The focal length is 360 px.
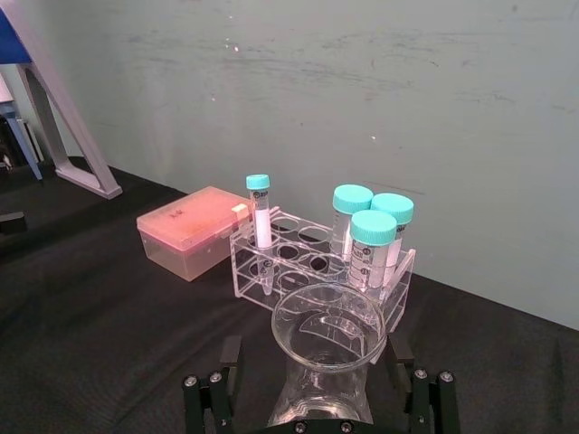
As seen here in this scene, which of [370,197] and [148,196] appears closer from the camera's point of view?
[370,197]

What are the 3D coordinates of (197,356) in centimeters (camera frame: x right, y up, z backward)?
(-7.9, -12.1, -30.8)

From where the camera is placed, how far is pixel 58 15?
1050 millimetres

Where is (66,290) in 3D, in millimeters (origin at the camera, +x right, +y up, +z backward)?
(-241, -79, -382)

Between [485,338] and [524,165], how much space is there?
0.348 m

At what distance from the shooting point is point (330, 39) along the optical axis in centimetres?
62.9

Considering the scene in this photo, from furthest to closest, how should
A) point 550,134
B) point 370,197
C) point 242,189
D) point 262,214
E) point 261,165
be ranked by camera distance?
point 242,189, point 261,165, point 550,134, point 262,214, point 370,197

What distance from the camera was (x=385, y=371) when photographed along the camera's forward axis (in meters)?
0.295

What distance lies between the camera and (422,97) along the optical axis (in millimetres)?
586

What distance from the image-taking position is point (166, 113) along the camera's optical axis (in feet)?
3.171

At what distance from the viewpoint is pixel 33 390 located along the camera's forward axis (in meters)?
0.282

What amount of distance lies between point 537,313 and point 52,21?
1.475 m

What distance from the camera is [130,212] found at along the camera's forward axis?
1.739ft

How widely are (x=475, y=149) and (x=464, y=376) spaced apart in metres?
0.405

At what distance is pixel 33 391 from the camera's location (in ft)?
0.923

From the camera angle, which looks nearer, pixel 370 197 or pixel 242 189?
pixel 370 197

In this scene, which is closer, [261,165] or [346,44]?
[346,44]

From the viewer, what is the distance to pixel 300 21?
25.37 inches

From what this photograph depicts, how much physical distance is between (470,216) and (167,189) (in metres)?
0.526

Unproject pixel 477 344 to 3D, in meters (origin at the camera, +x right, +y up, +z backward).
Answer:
(0.169, -0.114, -0.317)

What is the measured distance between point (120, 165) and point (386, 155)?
946 millimetres

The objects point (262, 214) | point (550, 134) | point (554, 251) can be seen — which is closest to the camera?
point (262, 214)

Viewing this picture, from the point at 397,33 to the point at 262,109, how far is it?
31.9 centimetres
